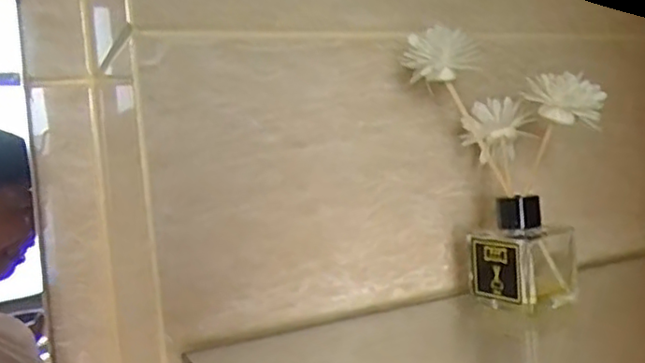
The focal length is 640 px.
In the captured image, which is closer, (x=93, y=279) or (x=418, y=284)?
(x=418, y=284)

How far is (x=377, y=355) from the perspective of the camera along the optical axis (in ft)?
1.258

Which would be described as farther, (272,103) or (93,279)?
(93,279)

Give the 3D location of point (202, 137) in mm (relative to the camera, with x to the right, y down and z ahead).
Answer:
(-65, -23, 343)

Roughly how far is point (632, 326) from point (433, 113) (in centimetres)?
23.0

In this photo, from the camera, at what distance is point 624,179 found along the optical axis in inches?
18.58

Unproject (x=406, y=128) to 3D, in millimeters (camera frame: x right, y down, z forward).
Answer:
(51, -32, 390)

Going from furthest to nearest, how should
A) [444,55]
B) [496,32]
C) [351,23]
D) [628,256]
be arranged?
[628,256], [496,32], [351,23], [444,55]

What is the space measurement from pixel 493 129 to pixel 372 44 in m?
0.088

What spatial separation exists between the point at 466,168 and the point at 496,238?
0.072 metres

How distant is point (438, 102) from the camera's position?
39.9 cm

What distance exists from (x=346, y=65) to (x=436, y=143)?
0.076 metres

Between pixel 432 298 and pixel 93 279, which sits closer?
pixel 432 298

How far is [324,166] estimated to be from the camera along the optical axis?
1.216 ft

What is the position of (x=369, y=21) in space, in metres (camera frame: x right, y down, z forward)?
(0.028, -0.096, 0.382)

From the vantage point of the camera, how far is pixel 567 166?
1.461ft

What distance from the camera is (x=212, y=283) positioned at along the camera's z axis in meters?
0.346

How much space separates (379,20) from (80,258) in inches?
11.36

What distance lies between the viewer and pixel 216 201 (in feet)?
1.140

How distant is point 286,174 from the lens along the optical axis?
36.4 cm

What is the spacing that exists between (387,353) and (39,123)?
12.47 inches

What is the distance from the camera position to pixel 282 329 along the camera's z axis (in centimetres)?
35.7

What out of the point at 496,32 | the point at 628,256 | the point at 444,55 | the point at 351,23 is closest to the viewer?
the point at 444,55
